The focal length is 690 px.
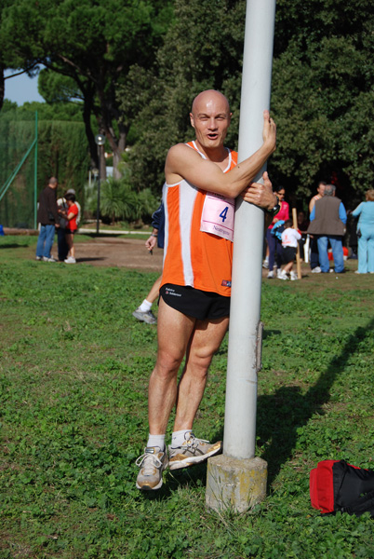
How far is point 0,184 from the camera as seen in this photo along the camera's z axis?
23828 millimetres

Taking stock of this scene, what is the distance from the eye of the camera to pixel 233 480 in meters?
3.48

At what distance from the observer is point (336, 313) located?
9820 mm

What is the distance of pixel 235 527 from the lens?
132 inches

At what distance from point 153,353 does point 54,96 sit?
168 feet

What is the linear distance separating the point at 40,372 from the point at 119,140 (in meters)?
36.1

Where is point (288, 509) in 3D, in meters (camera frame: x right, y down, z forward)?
(0.52, 1.18, 3.54)

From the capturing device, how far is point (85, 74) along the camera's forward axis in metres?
37.7

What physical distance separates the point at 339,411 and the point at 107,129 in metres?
35.5

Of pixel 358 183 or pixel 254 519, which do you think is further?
pixel 358 183

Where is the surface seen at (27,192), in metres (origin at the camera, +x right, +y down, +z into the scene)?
(-5.57, -3.04, 24.03)

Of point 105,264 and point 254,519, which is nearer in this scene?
point 254,519

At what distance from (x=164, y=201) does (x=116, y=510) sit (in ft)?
5.51

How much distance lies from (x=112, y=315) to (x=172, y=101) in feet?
54.1

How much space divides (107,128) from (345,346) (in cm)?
3346

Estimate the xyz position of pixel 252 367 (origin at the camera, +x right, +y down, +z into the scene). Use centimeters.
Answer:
(34, 45, 355)

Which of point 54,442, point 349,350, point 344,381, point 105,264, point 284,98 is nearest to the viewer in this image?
point 54,442

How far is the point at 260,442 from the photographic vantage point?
4.57 m

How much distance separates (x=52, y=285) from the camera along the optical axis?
11.6 meters

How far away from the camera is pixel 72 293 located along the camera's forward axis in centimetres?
1068

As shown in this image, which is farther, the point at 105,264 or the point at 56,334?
the point at 105,264

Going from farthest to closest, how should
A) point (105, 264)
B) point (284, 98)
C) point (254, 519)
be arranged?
point (284, 98) > point (105, 264) > point (254, 519)

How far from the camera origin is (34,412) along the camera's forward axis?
5.00 metres
